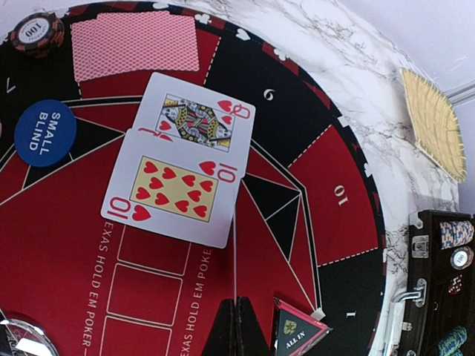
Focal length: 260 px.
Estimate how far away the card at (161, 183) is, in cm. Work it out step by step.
Real size ≈ 8.8 cm
Edges: (112, 171), (234, 203)
Size in pixels = sqrt((234 - 112)^2 + (203 - 171)^2) = 126 px
Depth = focal length * real size / size in pixels = 260 * 8.8 / 126 = 18.2 cm
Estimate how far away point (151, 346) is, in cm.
14.2
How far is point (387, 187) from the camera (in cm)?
26.2
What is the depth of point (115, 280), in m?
0.14
